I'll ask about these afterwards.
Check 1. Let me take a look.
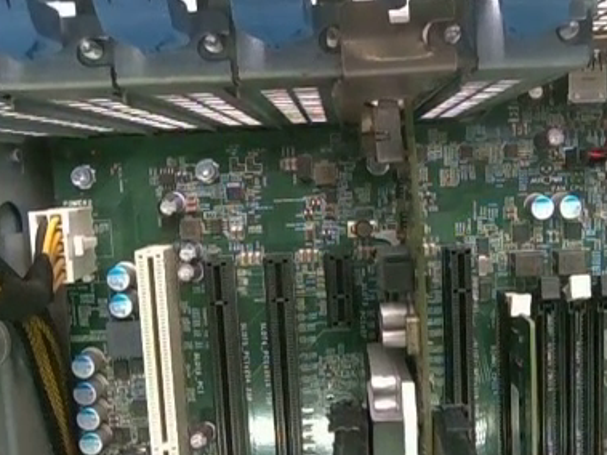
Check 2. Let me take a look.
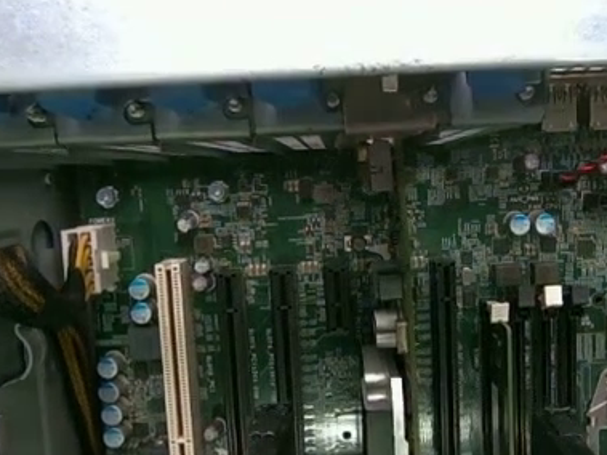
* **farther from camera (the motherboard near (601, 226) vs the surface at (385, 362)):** The motherboard near (601, 226)
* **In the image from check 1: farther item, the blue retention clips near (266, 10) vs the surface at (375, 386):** The surface at (375, 386)
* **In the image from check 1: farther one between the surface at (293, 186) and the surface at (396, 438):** The surface at (293, 186)
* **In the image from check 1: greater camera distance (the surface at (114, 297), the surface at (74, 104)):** The surface at (114, 297)
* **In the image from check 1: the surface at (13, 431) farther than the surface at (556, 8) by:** 11 centimeters
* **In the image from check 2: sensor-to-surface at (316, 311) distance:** 25 centimeters
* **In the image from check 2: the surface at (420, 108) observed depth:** 13 centimeters
